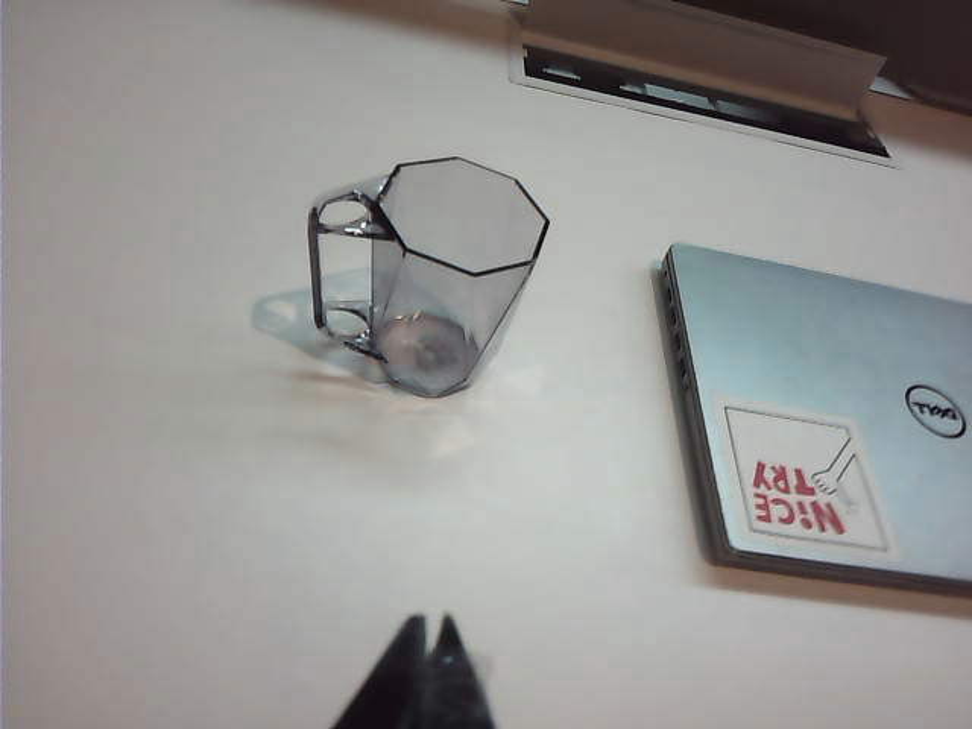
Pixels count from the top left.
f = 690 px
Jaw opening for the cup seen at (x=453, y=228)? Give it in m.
0.101 metres
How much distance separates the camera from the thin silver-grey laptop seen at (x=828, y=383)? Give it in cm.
42.2 centimetres
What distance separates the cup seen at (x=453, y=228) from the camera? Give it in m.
0.354 metres
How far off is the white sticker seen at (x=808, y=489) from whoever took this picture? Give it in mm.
366 millimetres
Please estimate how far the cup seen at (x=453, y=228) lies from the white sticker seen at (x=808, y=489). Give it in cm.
23.2 centimetres
